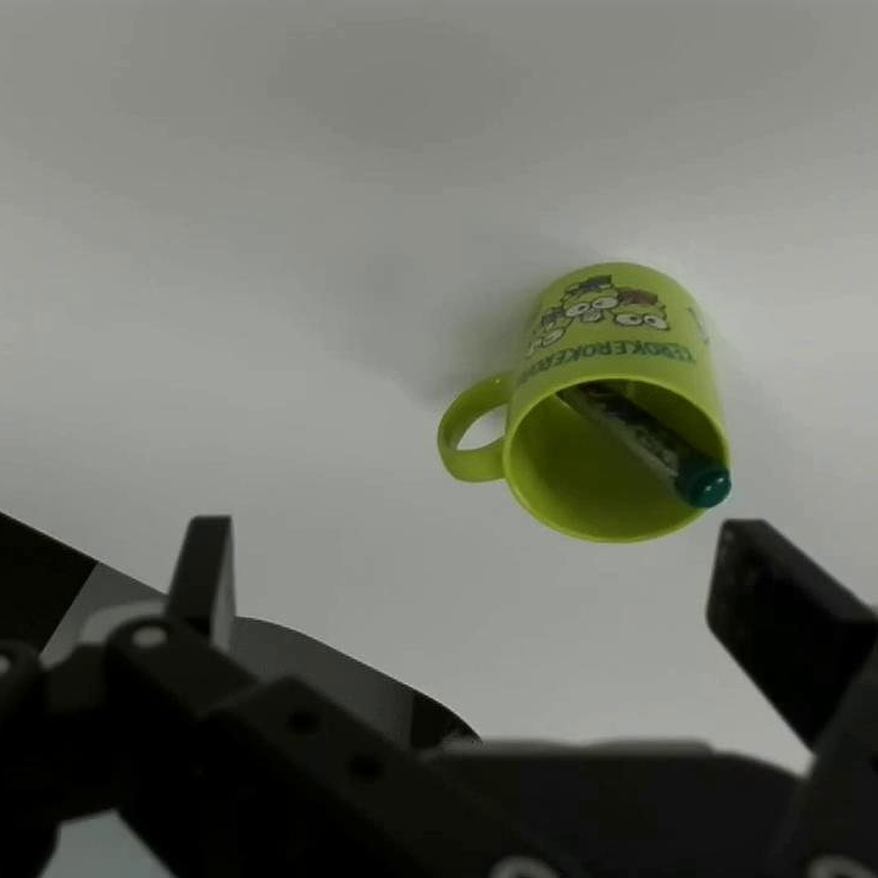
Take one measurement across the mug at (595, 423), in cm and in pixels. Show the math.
Physical size ≈ 12.0 cm
Edges: (543, 523), (671, 279)
Apparent size = √((671 − 543)² + (523 − 279)²) = 276 px
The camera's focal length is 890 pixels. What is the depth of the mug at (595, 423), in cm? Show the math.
Distance = focal length × physical size ÷ apparent size = 890 × 12.0 ÷ 276 = 38.7 cm
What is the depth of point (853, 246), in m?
0.369
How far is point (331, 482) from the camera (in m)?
0.523
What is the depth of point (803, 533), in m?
0.461
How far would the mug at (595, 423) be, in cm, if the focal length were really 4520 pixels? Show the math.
Distance = focal length × physical size ÷ apparent size = 4520 × 12.0 ÷ 276 = 196.5 cm
